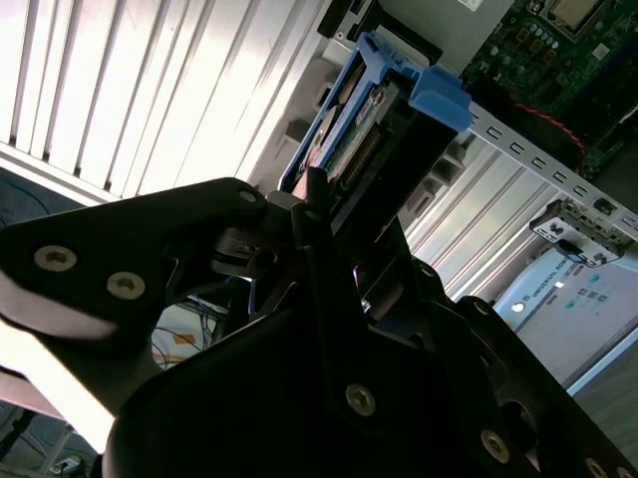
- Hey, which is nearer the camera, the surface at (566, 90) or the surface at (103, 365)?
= surface at (103, 365)
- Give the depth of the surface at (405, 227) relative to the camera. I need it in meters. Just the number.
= 0.517
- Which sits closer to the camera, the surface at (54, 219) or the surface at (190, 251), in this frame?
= surface at (54, 219)
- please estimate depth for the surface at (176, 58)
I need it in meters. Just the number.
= 0.425
